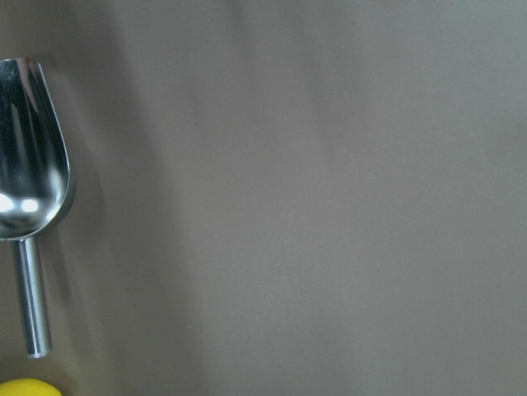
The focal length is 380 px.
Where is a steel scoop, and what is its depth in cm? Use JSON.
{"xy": [35, 172], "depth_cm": 30.9}
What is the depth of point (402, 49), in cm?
31.7
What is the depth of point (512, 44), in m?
0.317
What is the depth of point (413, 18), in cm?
31.3
